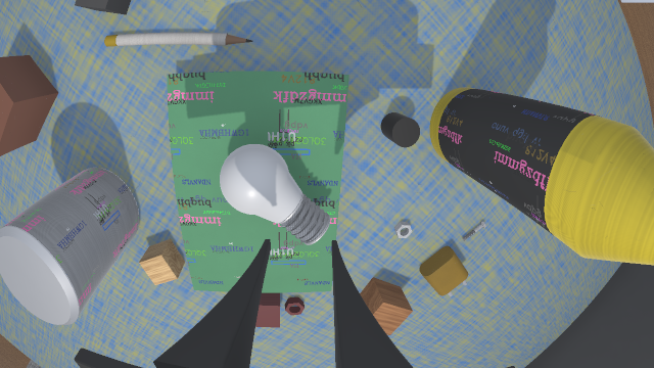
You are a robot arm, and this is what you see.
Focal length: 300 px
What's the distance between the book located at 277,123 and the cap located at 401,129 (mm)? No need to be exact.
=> 82
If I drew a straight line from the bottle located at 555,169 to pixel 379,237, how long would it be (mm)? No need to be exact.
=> 168
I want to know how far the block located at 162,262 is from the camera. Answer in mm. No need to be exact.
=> 206
